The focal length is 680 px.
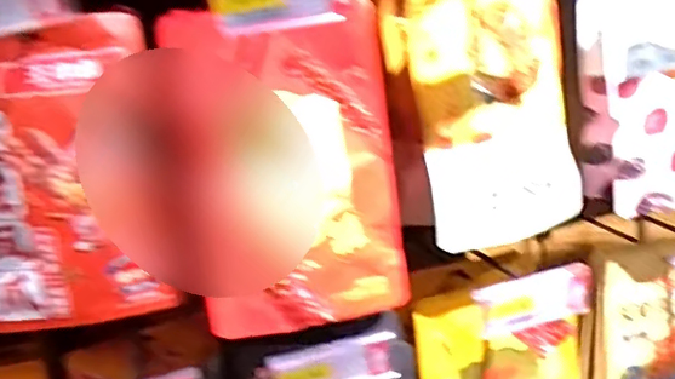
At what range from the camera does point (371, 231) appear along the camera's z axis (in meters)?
0.552

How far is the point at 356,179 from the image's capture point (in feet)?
1.797

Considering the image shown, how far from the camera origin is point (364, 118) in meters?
0.558

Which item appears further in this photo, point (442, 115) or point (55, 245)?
point (442, 115)

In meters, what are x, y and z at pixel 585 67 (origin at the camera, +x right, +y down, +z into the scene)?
(0.237, -0.117, 0.661)

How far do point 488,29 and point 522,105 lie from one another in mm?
74

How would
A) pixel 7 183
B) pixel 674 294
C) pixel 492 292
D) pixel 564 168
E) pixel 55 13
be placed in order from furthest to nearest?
1. pixel 674 294
2. pixel 564 168
3. pixel 492 292
4. pixel 7 183
5. pixel 55 13

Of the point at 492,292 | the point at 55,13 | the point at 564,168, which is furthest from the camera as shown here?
the point at 564,168

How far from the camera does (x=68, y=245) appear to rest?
0.536 meters

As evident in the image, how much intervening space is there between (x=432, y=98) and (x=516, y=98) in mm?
81

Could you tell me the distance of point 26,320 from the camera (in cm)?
54.7

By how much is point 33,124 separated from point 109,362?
0.261m

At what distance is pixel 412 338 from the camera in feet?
2.097

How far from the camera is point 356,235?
0.548 m

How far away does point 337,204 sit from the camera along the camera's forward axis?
1.781 ft

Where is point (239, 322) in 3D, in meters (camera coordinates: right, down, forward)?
(-0.077, 0.105, 0.528)

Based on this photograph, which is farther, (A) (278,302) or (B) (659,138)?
(B) (659,138)

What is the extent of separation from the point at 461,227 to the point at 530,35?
19.4cm

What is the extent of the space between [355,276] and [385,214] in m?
0.056

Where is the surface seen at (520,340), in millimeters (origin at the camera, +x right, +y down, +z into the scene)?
(181, 150, 670)

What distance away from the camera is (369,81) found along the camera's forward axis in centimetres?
54.6

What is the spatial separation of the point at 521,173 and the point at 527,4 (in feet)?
0.547

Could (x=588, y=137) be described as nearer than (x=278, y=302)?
No
